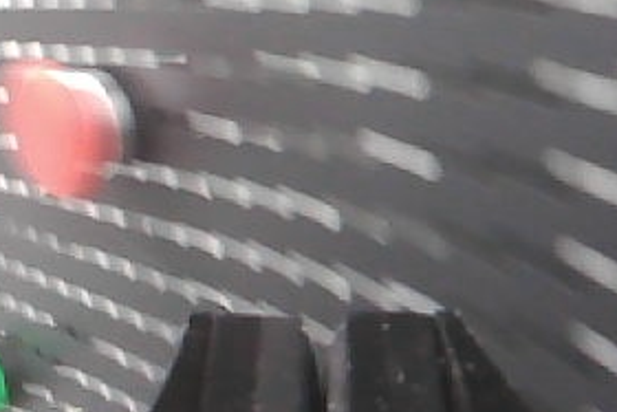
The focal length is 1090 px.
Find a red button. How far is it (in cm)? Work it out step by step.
Position in the image: (65, 115)
Endpoints: (65, 67), (65, 197)
Size in the image = 197 − 67 = 130 px
Physical size ≈ 4.1 cm
Depth = focal length × physical size ÷ size in the image = 1090 × 4.1 ÷ 130 = 34.4 cm
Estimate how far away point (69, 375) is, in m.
0.397
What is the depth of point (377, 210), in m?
0.244
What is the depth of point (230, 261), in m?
0.295
